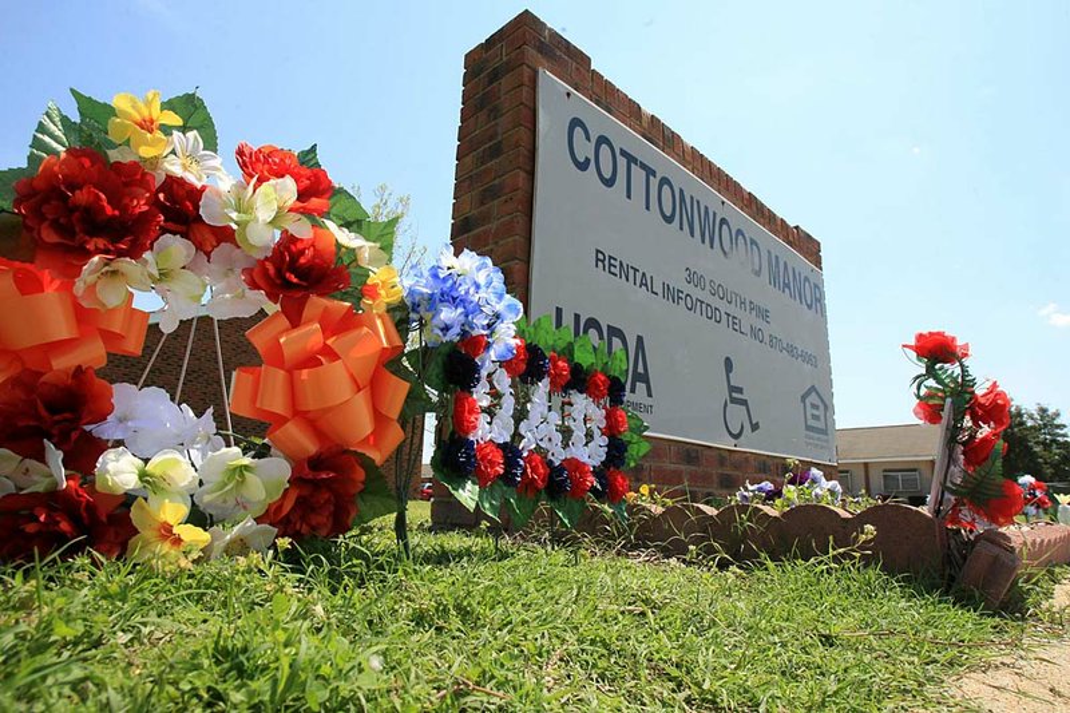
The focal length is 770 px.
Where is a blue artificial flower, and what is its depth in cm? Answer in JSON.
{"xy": [463, 301], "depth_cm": 120.6}
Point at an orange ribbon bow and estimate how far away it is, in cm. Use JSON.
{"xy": [324, 380], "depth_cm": 98.4}
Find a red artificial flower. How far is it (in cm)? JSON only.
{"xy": [87, 210], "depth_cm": 89.3}
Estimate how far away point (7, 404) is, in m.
0.870
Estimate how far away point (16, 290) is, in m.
0.881
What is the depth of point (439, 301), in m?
1.209
